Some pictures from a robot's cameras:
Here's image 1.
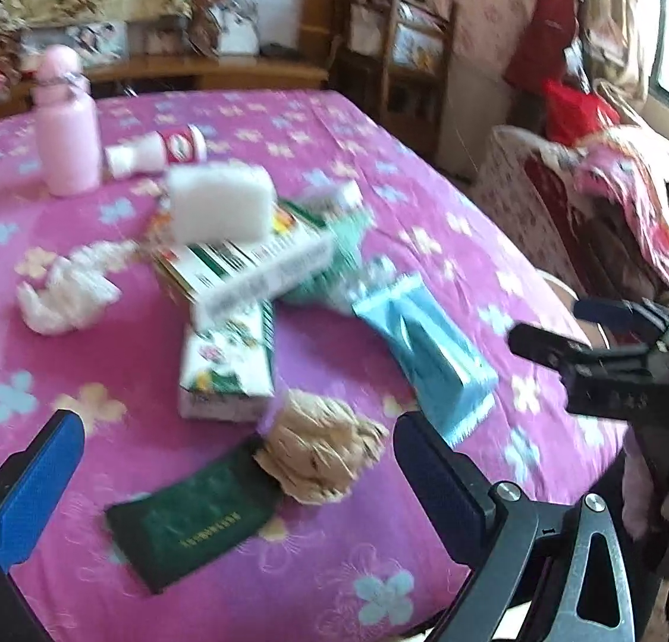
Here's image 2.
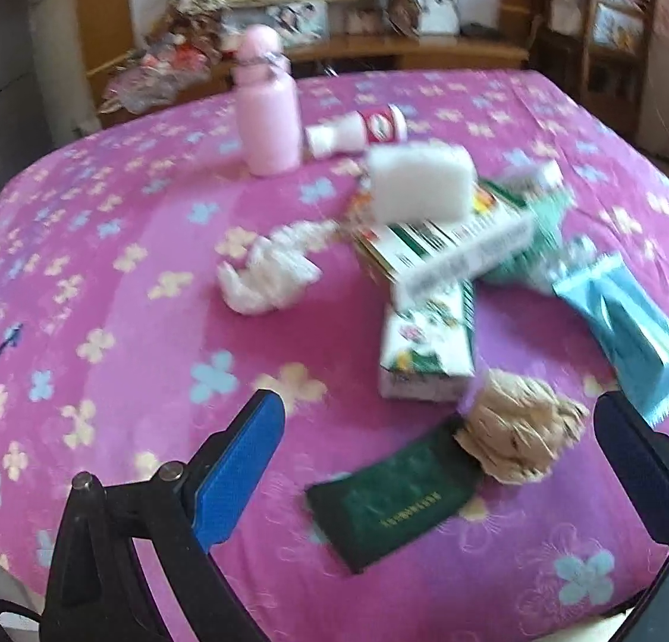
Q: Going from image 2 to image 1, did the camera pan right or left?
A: right
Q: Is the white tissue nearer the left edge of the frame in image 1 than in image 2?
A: yes
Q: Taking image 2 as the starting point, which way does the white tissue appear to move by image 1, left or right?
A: left
